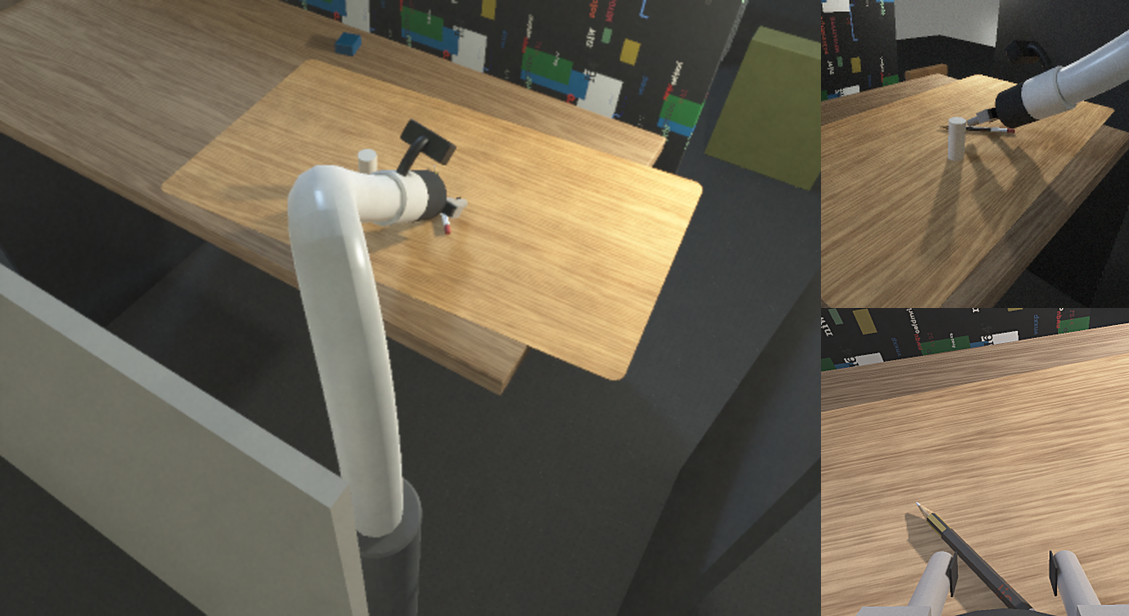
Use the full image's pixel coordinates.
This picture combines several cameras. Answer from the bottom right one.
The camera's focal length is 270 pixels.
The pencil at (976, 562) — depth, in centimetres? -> 14.2 centimetres
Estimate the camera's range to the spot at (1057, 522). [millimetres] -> 157 millimetres
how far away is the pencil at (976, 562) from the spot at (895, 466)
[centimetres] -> 11.2 centimetres
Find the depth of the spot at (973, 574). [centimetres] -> 14.5 centimetres
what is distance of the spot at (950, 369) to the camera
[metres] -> 0.331 metres
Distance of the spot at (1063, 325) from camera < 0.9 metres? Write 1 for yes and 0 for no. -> 1
